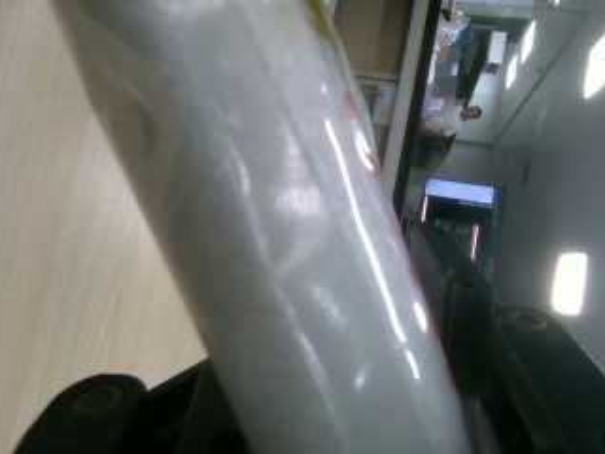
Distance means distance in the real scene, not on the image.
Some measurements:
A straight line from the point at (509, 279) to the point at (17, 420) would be 4.0 metres long.
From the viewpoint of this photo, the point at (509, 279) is 3.6 metres away.
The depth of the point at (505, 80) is 3.6 metres.
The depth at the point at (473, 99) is 3.7 metres.
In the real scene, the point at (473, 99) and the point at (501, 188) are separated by 0.9 metres, point to point.
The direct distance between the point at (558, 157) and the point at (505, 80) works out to 0.9 metres.
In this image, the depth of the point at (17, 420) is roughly 0.2 metres.
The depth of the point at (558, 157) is 3.4 metres.
